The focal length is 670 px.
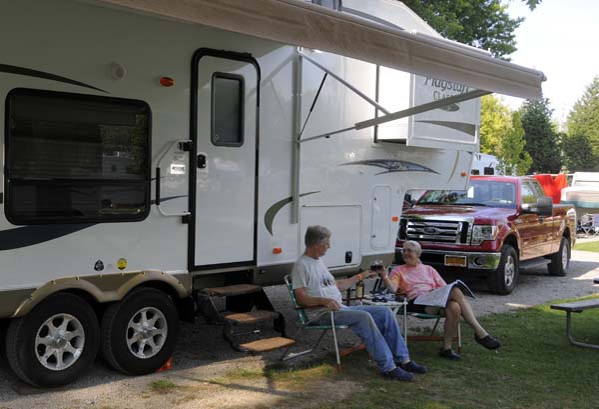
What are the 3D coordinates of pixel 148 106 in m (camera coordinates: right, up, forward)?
(-1.19, 0.77, 5.29)

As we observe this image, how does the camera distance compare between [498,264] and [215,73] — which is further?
[498,264]

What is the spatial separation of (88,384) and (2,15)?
2.68 metres

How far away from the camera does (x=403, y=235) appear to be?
34.3 ft

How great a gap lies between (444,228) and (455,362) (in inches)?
166

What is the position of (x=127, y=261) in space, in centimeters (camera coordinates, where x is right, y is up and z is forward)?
(-132, -44, 513)

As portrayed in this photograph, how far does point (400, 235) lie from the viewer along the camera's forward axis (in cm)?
1052

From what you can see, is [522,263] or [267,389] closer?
[267,389]

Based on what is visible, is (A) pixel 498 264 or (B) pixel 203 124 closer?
(B) pixel 203 124

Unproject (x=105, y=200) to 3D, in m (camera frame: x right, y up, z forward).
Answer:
(-1.47, 0.03, 5.07)

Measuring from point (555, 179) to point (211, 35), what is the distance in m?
19.5

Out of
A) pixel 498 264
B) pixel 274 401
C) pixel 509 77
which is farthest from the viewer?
pixel 498 264

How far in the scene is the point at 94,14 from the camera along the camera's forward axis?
495cm

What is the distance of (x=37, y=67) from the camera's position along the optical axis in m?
4.69

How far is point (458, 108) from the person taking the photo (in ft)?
26.4

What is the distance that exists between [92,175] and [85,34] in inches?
40.7

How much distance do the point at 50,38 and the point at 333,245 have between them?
3380 millimetres

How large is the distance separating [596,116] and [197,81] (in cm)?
5739

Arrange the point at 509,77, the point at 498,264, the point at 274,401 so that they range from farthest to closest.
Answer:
the point at 498,264 > the point at 509,77 > the point at 274,401

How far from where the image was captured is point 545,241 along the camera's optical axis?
11430 mm

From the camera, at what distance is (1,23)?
449 centimetres

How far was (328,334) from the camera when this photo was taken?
6828 millimetres

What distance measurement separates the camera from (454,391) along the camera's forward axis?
16.9ft
